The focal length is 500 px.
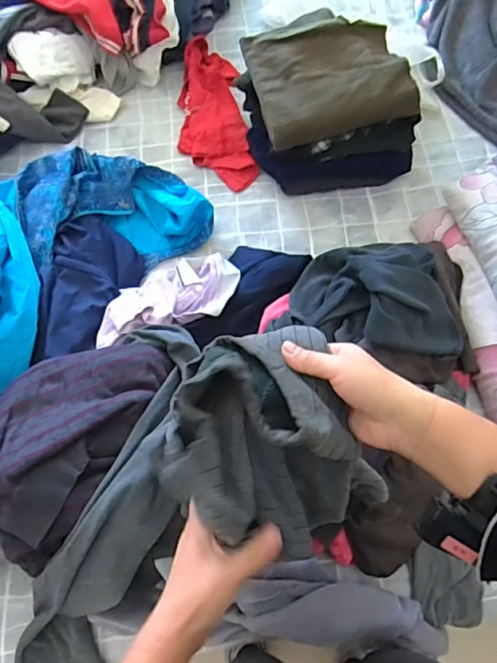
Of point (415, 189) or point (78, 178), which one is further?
point (415, 189)

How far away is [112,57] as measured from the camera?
1135 mm

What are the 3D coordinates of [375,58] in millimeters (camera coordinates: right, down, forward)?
(236, -507, 938)

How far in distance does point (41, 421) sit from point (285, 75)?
0.762 meters

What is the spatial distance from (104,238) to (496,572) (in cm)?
82.9

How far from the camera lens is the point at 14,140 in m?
1.071

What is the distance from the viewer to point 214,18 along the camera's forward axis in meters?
1.283

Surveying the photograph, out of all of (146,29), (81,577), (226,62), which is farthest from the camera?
(226,62)

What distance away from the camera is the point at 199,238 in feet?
3.360

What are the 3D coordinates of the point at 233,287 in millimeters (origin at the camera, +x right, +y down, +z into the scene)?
(-28, -81, 933)

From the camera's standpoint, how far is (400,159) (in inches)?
42.46

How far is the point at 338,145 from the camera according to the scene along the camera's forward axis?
98.7cm

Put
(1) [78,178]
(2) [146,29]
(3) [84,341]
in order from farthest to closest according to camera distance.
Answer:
(2) [146,29], (1) [78,178], (3) [84,341]

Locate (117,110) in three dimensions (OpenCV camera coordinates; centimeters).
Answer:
(-30.6, -51.5, 117.7)

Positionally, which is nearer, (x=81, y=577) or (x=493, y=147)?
(x=81, y=577)

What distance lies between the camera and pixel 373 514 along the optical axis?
0.730 metres

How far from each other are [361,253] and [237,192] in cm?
34.1

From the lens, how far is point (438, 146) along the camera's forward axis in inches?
45.95

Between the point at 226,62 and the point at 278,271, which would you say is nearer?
the point at 278,271

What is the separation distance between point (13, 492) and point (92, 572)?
0.149m

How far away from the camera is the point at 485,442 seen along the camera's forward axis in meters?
0.333

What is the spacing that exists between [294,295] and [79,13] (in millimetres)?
772

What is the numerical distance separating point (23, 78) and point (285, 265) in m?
0.702
